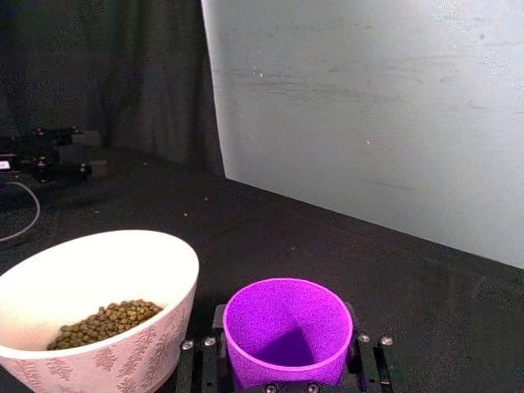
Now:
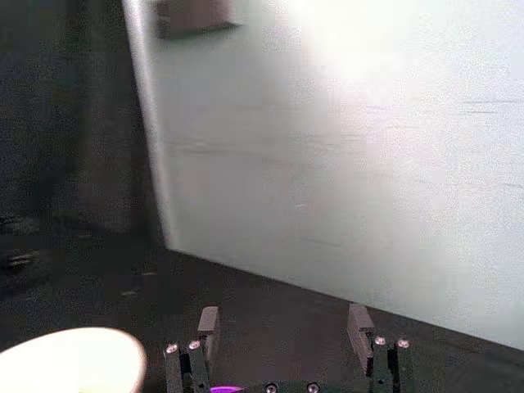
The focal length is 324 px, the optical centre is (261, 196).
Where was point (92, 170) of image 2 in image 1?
[154, 101]
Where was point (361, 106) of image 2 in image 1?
[458, 21]
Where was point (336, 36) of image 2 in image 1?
out of view
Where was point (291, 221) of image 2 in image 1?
[357, 161]
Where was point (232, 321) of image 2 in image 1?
[293, 247]
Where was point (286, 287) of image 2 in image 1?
[353, 221]
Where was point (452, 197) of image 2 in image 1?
out of view
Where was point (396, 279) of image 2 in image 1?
[474, 230]
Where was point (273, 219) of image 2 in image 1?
[337, 157]
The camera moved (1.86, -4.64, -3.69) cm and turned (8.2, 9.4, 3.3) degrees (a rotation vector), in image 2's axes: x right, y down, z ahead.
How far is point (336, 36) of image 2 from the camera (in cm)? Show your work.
In image 1: out of view, so can't triangulate
Depth ~ 67.9 cm
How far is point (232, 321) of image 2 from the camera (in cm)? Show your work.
In image 1: (293, 247)
Lens distortion: small
Without the rotation = (293, 247) rotated by (-8.2, -9.4, -3.3) degrees = (244, 295)
Parallax in y = 295 - 321 = -26 px
Pixels from centre = 295 - 196 = 99 px
Depth = (focal length * move down - pixels from centre * move ahead) / parallax = (324 * (-4.64) - 99 * (-3.69)) / (-26) = (-1503.36 - (-365.31)) / (-26) = -1138.05 / (-26) = 43.8 cm
